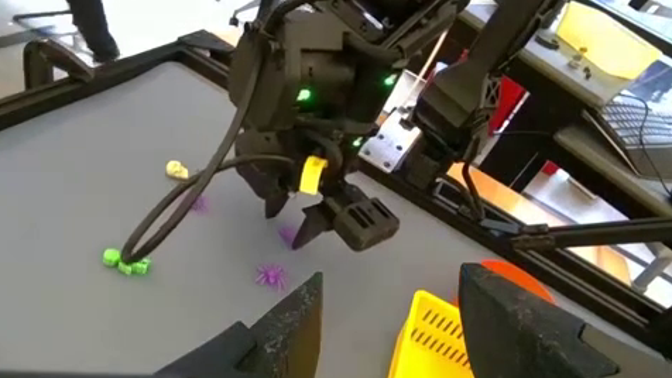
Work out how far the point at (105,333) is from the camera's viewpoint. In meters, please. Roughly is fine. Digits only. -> 0.33
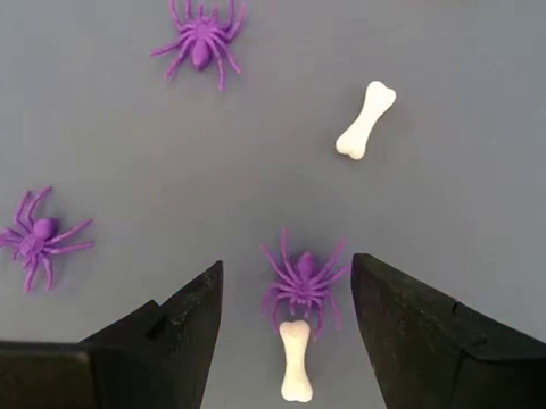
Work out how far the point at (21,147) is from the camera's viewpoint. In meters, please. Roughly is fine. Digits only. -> 0.12
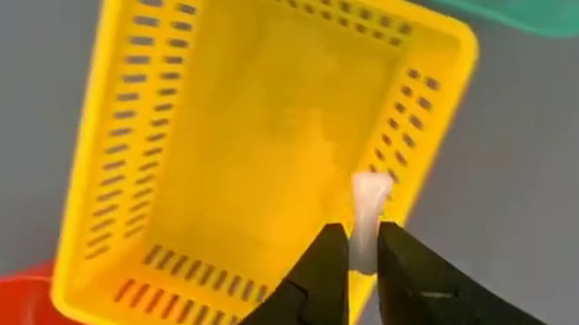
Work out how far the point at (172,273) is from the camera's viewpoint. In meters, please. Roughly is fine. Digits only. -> 0.21
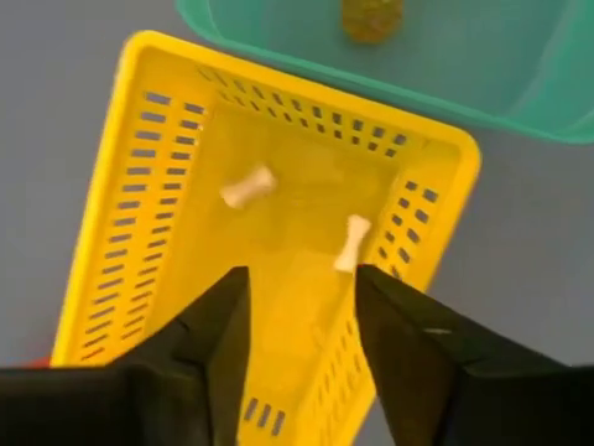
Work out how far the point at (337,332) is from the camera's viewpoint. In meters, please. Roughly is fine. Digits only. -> 0.18
